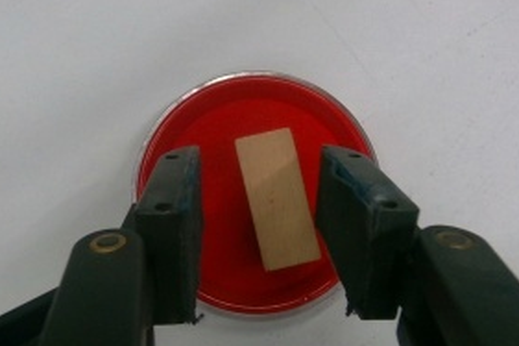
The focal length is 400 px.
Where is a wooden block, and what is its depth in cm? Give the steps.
Location: (266, 148)
Edges: (261, 133), (292, 264)
Apparent size = √((292 - 261)² + (264 - 133)²) = 135 px
Actual size ≈ 3.5 cm
Distance from the camera = focal length · actual size / apparent size = 400 · 3.5 / 135 = 10.4 cm
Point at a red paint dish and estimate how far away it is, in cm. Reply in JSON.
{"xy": [248, 104], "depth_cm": 13.2}
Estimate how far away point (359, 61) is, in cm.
14.4
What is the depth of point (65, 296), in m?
0.063
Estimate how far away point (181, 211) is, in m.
0.079
